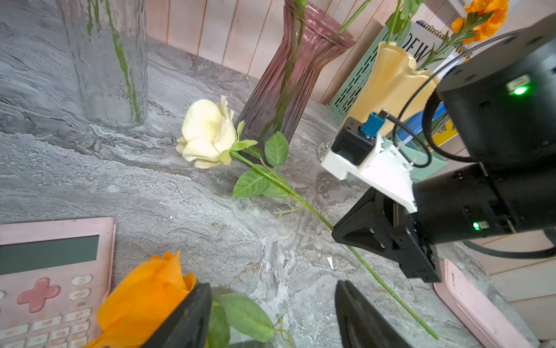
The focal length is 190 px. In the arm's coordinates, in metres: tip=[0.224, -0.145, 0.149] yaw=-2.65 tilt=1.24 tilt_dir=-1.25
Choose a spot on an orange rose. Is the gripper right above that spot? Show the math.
Orange rose: pixel (144, 304)
Where the gripper would land: (222, 319)
Error right in the image ≈ -0.059 m
Error up in the image ≈ 0.003 m
Image right, in the arm's axes = (cos(yaw), sin(yaw)) = (cos(-2.65), sin(-2.65)) = (-0.882, -0.472)
Image up, in the arm's axes = (-sin(yaw), cos(yaw)) = (0.472, -0.882)
Move = error right × image right + error up × image up = -0.059 × (-0.882, -0.472) + 0.003 × (0.472, -0.882) = (0.053, 0.025) m
Target = tip + move = (0.224, -0.145) + (0.053, 0.025) = (0.277, -0.120) m
Distance to move = √(0.053² + 0.025²) = 0.059 m
Lined up (within 0.02 m)? 0.059 ≥ 0.02, so no
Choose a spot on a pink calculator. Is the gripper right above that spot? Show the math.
Pink calculator: pixel (45, 271)
Where the gripper would land: (222, 319)
Error right in the image ≈ -0.138 m
Error up in the image ≈ 0.025 m
Image right, in the arm's axes = (cos(yaw), sin(yaw)) = (cos(-2.65), sin(-2.65)) = (-0.882, -0.472)
Image up, in the arm's axes = (-sin(yaw), cos(yaw)) = (0.472, -0.882)
Move = error right × image right + error up × image up = -0.138 × (-0.882, -0.472) + 0.025 × (0.472, -0.882) = (0.134, 0.043) m
Target = tip + move = (0.224, -0.145) + (0.134, 0.043) = (0.358, -0.102) m
Distance to move = √(0.134² + 0.043²) = 0.141 m
Lined up (within 0.02 m)? 0.141 ≥ 0.02, so no
